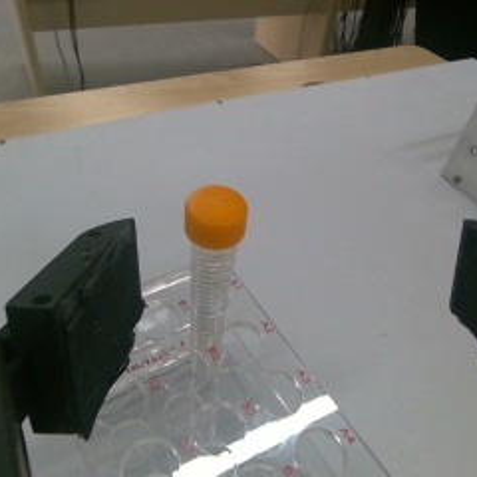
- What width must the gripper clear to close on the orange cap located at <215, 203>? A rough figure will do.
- about 19 mm
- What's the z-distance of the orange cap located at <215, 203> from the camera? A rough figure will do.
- about 141 mm
